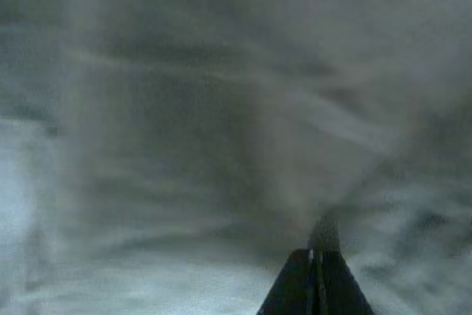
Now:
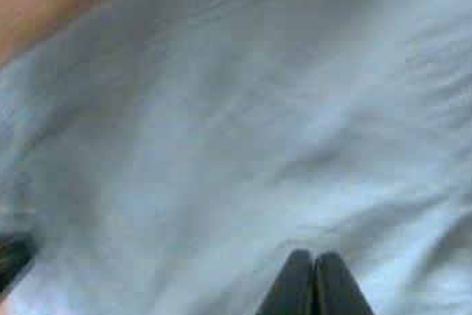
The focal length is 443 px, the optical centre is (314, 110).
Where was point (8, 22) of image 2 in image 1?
out of view
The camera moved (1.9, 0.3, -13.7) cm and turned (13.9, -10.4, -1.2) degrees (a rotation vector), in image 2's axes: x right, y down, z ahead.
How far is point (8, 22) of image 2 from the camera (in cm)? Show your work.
Same point in image 1: out of view, so can't triangulate
Depth by eye ≈ 39.0 cm
